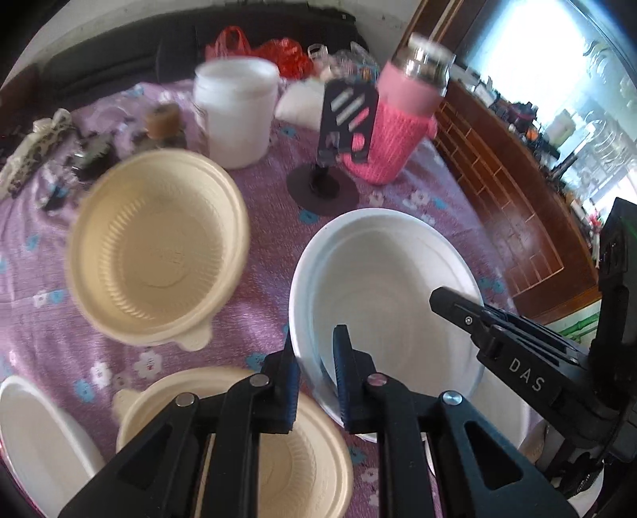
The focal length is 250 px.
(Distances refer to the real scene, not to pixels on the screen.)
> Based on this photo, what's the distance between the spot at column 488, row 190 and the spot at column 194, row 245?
The distance is about 36.4 inches.
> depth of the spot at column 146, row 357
That's 5.7 inches.
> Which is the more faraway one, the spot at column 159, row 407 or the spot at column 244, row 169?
The farther one is the spot at column 244, row 169.
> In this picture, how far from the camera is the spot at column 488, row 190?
Somewhere near 27.5 inches.
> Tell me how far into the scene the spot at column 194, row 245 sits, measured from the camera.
Maybe 7.2 inches.
